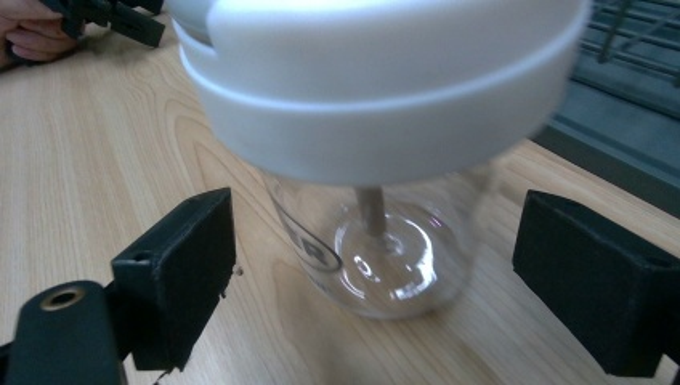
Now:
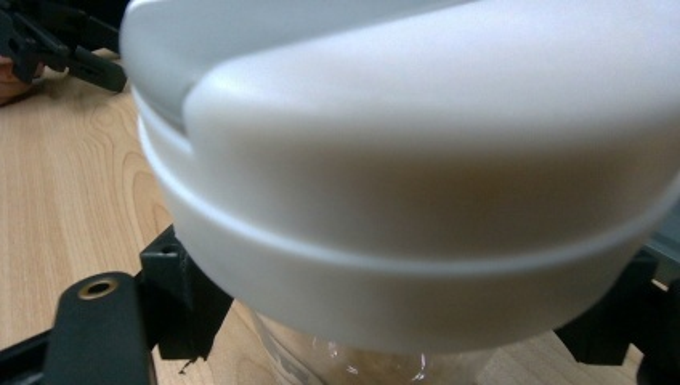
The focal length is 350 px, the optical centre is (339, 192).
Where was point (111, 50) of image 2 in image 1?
[147, 9]
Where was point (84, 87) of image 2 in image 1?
[123, 43]
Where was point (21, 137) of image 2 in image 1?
[73, 87]
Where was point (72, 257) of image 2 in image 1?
[129, 185]
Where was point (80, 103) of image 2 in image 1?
[122, 58]
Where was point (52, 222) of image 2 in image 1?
[108, 157]
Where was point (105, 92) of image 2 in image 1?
[143, 47]
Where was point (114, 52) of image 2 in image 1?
[151, 9]
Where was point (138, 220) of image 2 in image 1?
[182, 155]
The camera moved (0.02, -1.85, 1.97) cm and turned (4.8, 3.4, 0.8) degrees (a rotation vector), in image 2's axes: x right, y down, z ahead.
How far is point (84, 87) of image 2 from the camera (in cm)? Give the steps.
Match in image 1: (123, 43)
Lens distortion: small
Without the rotation = (123, 43) rotated by (-4.8, -3.4, -0.8) degrees = (99, 75)
Shift in x = 99 - 84 = 15 px
Pixels from centre = 99 - 339 = -240 px
Depth = (focal length * move right - pixels from centre * move ahead) / shift = (350 * 0.02 - (-240) * 1.97) / 15 = (7 - (-472.8)) / 15 = 479.8 / 15 = 32.0 cm
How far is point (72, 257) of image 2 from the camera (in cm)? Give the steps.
Match in image 1: (129, 185)
Lens distortion: small
Without the rotation = (129, 185) rotated by (-4.8, -3.4, -0.8) degrees = (99, 218)
Shift in y = 218 - 257 = -39 px
Pixels from centre = 218 - 192 = 26 px
Depth = (focal length * move down - pixels from centre * move ahead) / shift = (350 * (-1.85) - 26 * 1.97) / (-39) = (-647.5 - 51.22) / (-39) = -698.72 / (-39) = 17.9 cm
